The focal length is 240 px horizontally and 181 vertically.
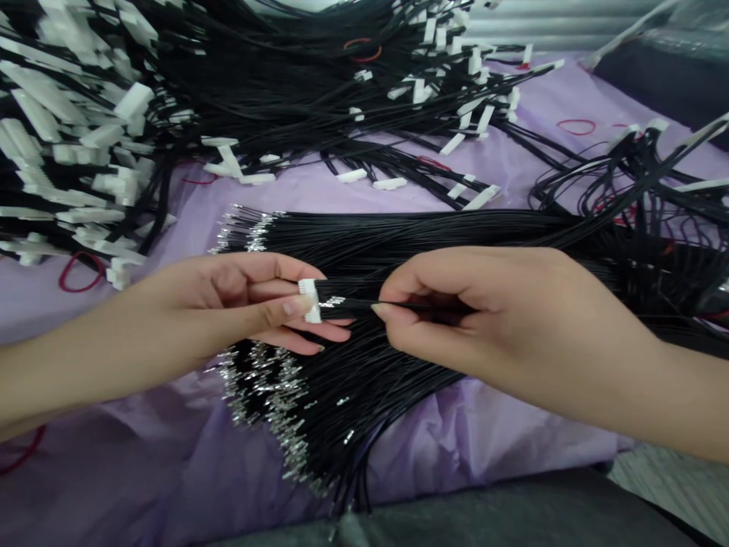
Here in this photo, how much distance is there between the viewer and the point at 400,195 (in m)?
0.225

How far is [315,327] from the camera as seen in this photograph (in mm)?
133

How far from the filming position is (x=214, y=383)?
138mm

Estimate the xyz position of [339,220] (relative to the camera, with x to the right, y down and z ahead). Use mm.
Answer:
(-21, -57, 194)

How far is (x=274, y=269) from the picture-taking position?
12.6 centimetres

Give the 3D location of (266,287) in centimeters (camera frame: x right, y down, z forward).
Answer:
(-5.3, 1.0, 12.5)

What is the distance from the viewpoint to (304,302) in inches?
4.75

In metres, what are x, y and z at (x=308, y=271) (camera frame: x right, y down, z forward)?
(-0.032, -0.002, 0.131)

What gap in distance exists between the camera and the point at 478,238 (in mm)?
190

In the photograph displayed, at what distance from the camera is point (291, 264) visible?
12.9 cm

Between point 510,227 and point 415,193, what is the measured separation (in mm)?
91

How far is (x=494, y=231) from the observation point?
18.8 centimetres

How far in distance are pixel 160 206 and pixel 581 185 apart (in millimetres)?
340

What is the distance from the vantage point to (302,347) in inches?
4.97
